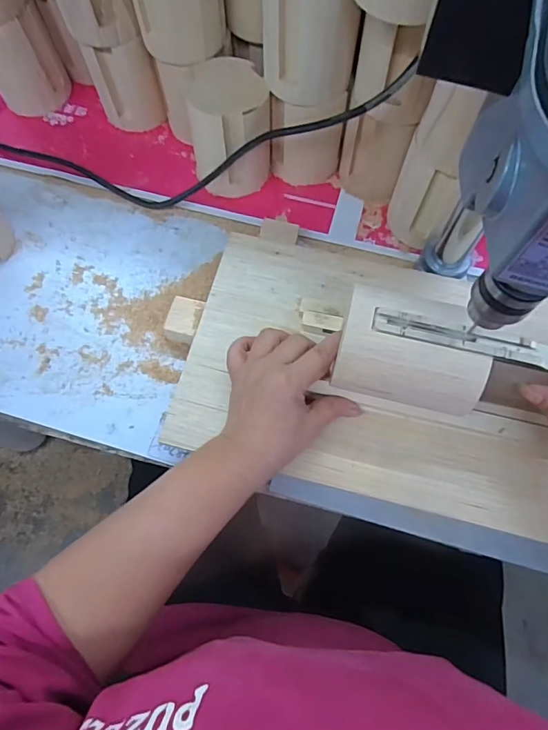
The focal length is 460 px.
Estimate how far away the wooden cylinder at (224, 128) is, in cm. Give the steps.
Opposite edges: (222, 57), (242, 197)
Physical span ≈ 14.3 cm
Span in the image = sqrt((242 - 222)^2 + (197 - 57)^2) = 141 px
Distance from the camera = focal length * physical span / span in the image = 460 * 14.3 / 141 = 46.7 cm
